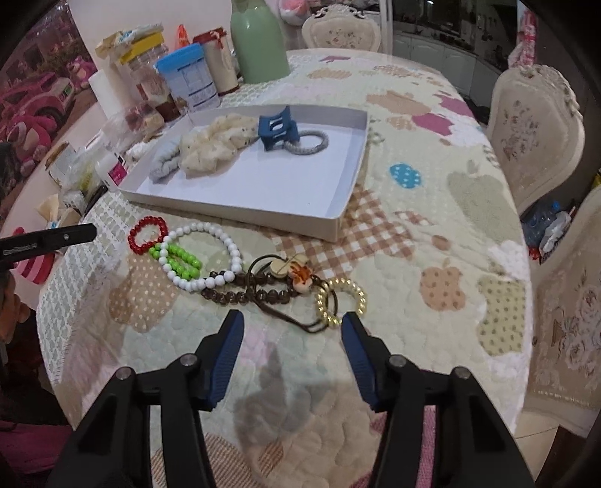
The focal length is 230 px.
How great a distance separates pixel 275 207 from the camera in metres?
0.233

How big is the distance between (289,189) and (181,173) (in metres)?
0.177

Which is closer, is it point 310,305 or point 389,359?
point 389,359

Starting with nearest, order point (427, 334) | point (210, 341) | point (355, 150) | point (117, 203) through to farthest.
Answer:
point (210, 341) < point (427, 334) < point (355, 150) < point (117, 203)

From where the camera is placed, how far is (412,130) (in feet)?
0.911

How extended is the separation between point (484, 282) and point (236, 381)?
0.238 metres

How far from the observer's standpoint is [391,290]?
175 millimetres

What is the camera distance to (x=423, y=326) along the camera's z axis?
15.6 centimetres

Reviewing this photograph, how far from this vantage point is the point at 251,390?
15.4 centimetres

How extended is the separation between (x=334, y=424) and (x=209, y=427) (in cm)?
10.0

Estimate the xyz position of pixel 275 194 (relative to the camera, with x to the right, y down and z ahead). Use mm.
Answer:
(-16, -67, 243)

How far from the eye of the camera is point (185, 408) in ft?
0.165

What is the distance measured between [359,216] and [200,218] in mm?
173

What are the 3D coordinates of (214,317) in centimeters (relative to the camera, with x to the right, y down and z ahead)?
(-6.6, 5.3, 18.8)

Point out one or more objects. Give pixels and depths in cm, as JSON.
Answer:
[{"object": "gold coil", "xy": [340, 300], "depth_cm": 17.9}]

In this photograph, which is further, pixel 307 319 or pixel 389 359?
pixel 307 319

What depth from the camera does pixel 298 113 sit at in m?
0.301

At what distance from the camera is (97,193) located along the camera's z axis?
1.117 ft
